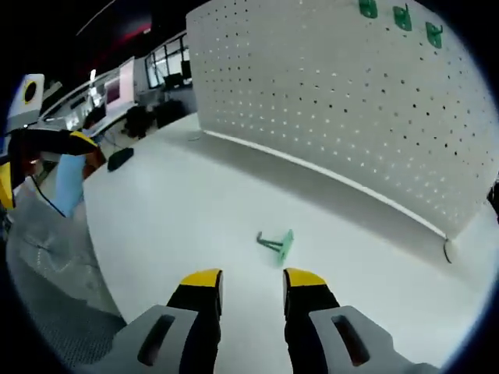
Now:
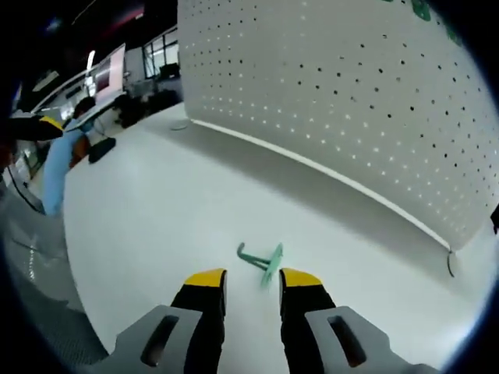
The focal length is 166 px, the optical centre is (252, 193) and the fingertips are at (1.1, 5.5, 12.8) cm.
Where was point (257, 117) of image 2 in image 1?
[266, 128]
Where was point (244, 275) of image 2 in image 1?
[261, 256]
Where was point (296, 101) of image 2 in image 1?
[299, 114]
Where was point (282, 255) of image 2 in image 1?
[293, 239]
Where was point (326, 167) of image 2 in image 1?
[326, 169]
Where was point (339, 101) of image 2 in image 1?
[335, 113]
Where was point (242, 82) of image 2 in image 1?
[250, 97]
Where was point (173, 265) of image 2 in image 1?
[193, 258]
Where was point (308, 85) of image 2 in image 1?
[308, 100]
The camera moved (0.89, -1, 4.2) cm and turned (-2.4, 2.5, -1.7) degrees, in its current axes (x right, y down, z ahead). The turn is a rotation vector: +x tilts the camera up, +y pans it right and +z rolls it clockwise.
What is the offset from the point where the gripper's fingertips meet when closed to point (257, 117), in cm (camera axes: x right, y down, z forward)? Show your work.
Match in image 1: (266, 128)
Lens distortion: small
Without the rotation = (266, 128) rotated by (2.4, -2.5, 1.7) degrees = (261, 120)
Shift in x = 261 - 257 = 4 px, too small to triangulate
Depth ~ 26.4 cm
Right of the camera ~ 0.9 cm
Down from the camera ~ -13.1 cm
From the fingertips = (right, down, depth) - fingertips = (0.9, -13.1, 26.4) - (1.1, 5.5, 12.8) = (-0.2, -18.6, 13.6) cm
Between the fingers? no
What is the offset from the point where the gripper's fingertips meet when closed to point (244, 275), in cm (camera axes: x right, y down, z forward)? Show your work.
Match in image 1: (261, 256)
Lens distortion: too large to triangulate
Depth ~ 14.1 cm
Right of the camera ~ -0.8 cm
Down from the camera ~ 7.7 cm
From the fingertips = (right, down, depth) - fingertips = (-0.8, 7.7, 14.1) - (1.1, 5.5, 12.8) = (-1.9, 2.2, 1.3) cm
Between the fingers? no
